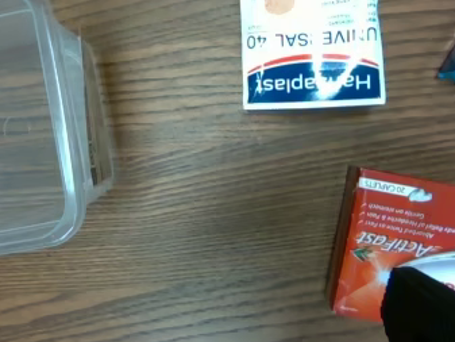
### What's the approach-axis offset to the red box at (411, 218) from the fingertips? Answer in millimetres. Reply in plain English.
The red box lies ahead of the gripper tips, along the gripper axis, by 133 millimetres.

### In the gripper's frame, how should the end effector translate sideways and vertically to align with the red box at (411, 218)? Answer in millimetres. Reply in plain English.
The sideways and vertical offset from the gripper's axis to the red box at (411, 218) is 136 millimetres right and 76 millimetres down.

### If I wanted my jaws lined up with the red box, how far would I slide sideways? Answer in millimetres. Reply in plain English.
Measured left/right from the fingertips, the red box sits 136 millimetres right.

